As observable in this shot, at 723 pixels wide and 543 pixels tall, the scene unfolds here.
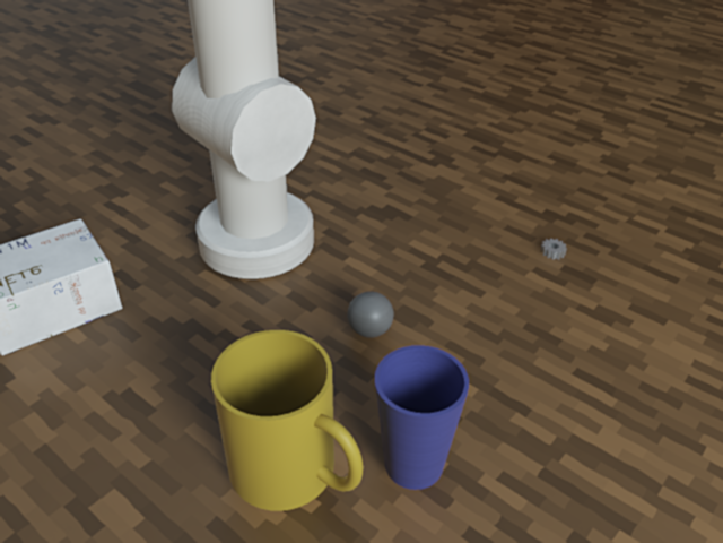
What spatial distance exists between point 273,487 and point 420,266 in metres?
0.31

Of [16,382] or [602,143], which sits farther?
[602,143]

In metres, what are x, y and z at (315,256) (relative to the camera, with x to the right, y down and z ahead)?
(-0.049, -0.016, 0.759)

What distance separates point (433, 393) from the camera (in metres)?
0.54

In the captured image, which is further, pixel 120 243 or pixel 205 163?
pixel 205 163

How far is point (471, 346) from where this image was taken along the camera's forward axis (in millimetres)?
659

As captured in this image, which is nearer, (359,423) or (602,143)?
(359,423)

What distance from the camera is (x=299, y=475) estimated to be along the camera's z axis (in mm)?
507

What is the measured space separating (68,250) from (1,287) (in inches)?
2.66

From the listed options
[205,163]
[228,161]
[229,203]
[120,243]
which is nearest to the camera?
[228,161]

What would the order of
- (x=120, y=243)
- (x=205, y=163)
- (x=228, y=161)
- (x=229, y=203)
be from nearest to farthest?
1. (x=228, y=161)
2. (x=229, y=203)
3. (x=120, y=243)
4. (x=205, y=163)

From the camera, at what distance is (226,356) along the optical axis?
0.51 meters

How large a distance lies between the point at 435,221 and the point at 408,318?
0.16m

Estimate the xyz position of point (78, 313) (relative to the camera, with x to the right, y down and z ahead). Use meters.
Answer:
(-0.265, 0.040, 0.667)

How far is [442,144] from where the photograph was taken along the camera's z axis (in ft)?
3.09

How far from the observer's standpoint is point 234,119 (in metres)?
0.61

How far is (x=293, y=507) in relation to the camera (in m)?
0.53

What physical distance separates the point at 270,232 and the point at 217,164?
3.53 inches

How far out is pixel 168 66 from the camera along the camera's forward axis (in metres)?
1.12

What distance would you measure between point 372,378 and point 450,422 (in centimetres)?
15.0

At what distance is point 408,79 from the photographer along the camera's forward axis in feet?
3.58

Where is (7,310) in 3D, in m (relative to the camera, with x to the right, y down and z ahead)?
(-0.310, 0.034, 0.622)

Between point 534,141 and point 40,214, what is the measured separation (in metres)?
0.62
